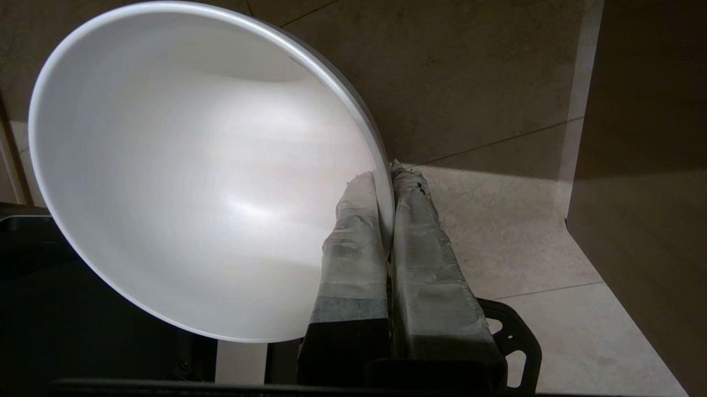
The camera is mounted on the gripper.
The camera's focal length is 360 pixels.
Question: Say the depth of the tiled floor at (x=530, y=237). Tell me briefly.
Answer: About 707 millimetres.

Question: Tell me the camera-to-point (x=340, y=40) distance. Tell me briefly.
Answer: Point (x=340, y=40) sits about 666 millimetres away.

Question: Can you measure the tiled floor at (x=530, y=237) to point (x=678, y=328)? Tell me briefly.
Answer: Just about 377 millimetres.

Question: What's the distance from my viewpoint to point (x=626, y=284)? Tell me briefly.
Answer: Its depth is about 430 millimetres.

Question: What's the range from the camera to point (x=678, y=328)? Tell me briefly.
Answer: About 336 millimetres.

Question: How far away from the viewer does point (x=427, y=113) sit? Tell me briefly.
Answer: I'd estimate 673 millimetres.

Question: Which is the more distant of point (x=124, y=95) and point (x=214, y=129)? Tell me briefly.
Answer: Looks like point (x=214, y=129).

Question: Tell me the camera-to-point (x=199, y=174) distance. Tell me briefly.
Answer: 156 millimetres from the camera.

